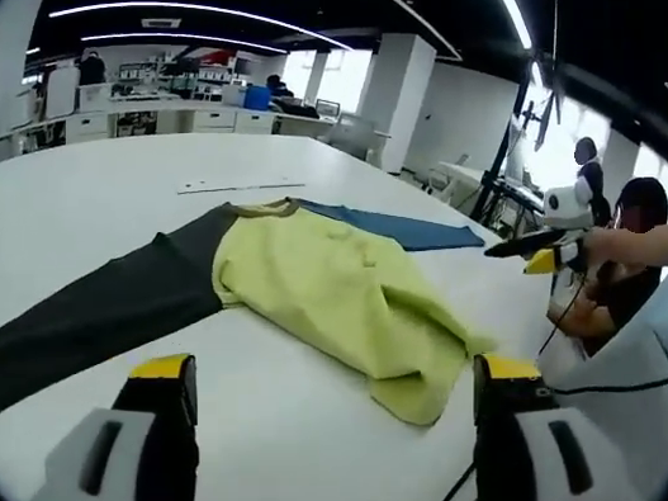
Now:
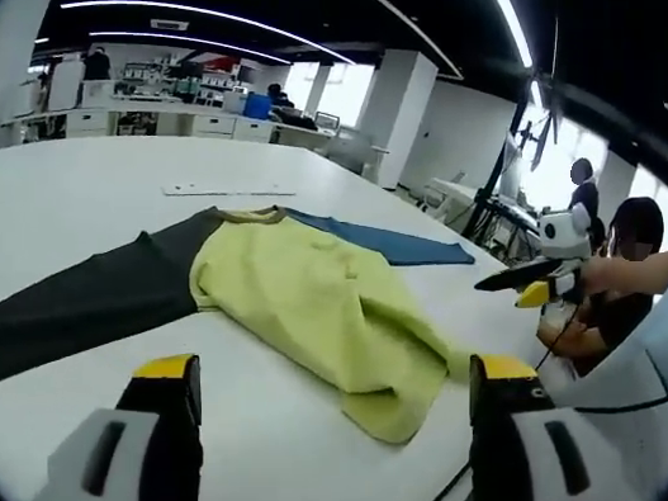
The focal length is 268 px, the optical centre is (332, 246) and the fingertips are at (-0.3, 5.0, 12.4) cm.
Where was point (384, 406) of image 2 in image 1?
[412, 390]
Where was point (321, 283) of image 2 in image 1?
[343, 274]
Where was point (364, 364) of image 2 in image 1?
[389, 350]
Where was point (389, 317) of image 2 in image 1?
[409, 303]
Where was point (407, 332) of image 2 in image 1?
[427, 317]
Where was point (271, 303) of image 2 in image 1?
[295, 296]
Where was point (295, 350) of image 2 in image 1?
[322, 341]
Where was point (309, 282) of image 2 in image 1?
[331, 273]
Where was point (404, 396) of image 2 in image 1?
[430, 379]
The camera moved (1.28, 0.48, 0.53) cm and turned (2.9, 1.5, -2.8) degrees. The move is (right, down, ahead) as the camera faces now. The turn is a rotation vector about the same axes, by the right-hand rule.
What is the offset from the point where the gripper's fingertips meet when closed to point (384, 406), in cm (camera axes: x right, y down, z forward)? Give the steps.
Match in image 1: (412, 390)
Lens distortion: too large to triangulate
Estimated depth ~ 17.6 cm
Right of the camera ~ 4.0 cm
Down from the camera ~ 12.3 cm
From the fingertips = (right, down, depth) - fingertips = (4.0, 12.3, 17.6) - (-0.3, 5.0, 12.4) = (4.3, 7.3, 5.2) cm
Would the fingertips close on that exact spot? no
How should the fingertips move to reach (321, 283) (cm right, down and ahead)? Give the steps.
Match in image 1: (343, 274)
Lens distortion: too large to triangulate
Estimated depth ~ 30.4 cm
Right of the camera = (x - centre x) * depth / focal length = (321 - 332) * 30.4 / 268 = -1.2 cm
Down from the camera = (y - centre y) * depth / focal length = (283 - 246) * 30.4 / 268 = 4.2 cm
From the fingertips = (right, down, depth) - fingertips = (-1.2, 4.2, 30.4) - (-0.3, 5.0, 12.4) = (-0.9, -0.8, 18.0) cm
Would the fingertips close on that exact spot? no
